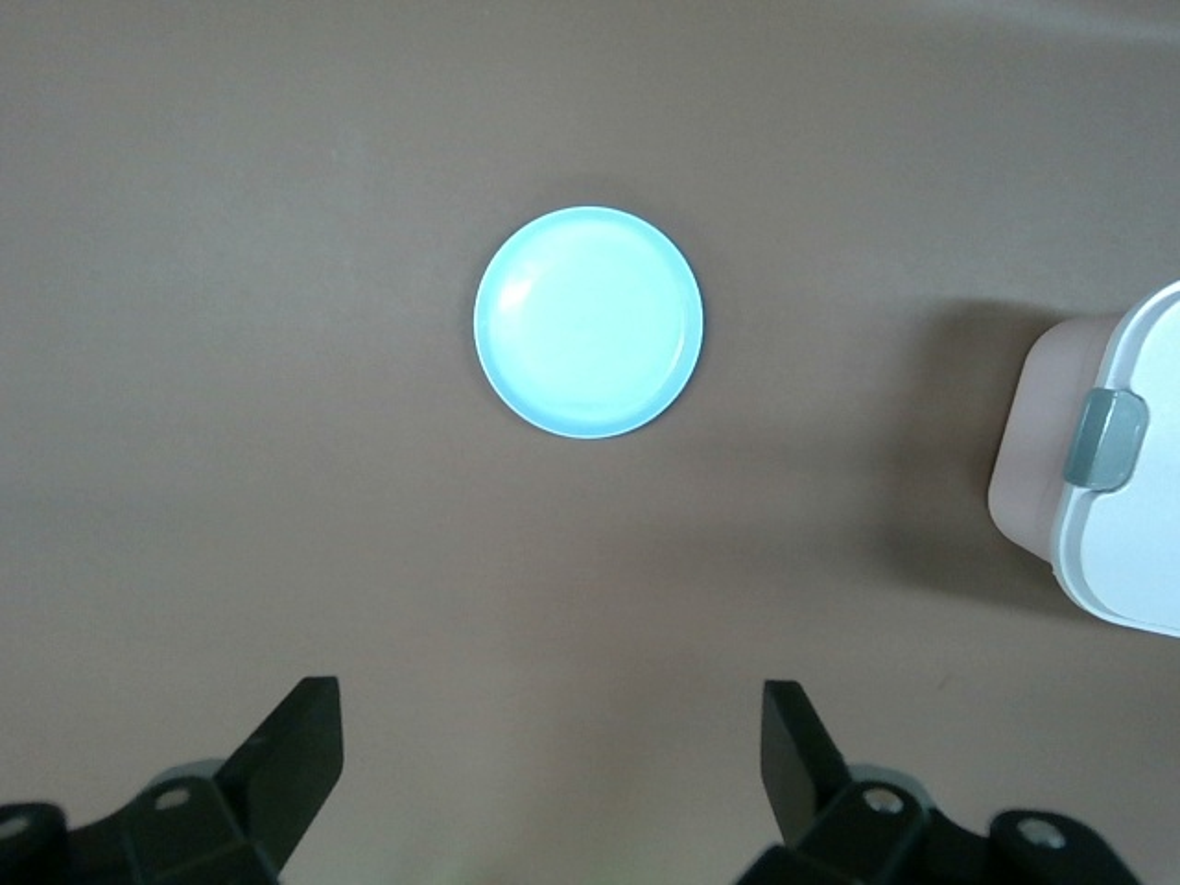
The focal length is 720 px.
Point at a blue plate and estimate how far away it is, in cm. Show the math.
Position in the image: (587, 303)
Opposite edges: (588, 207), (588, 437)
Apparent size = 437 − 207 = 230 px
Real size ≈ 18.5 cm
Distance = focal length × real size ÷ apparent size = 720 × 18.5 ÷ 230 = 57.9 cm
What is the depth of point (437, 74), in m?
0.566
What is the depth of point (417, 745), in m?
0.649
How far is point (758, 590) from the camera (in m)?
0.631
